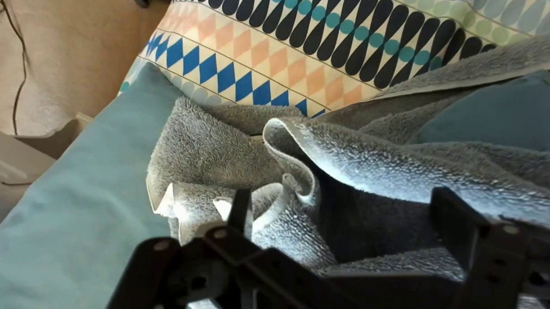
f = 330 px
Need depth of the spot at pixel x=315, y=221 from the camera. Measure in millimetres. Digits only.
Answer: 228
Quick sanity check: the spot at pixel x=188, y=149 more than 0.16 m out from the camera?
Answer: yes
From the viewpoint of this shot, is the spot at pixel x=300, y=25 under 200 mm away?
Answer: no
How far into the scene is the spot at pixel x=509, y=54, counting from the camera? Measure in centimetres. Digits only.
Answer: 32.5
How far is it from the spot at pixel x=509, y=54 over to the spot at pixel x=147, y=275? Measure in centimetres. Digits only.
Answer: 37.8
